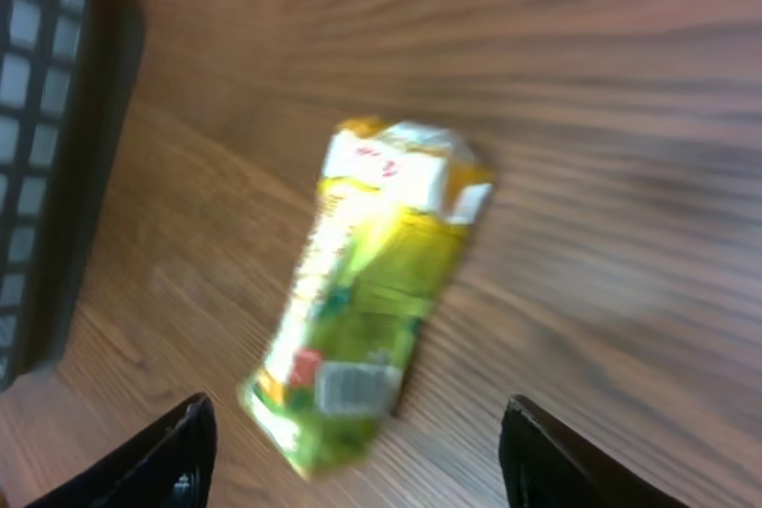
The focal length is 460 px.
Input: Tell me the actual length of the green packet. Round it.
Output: 13 centimeters
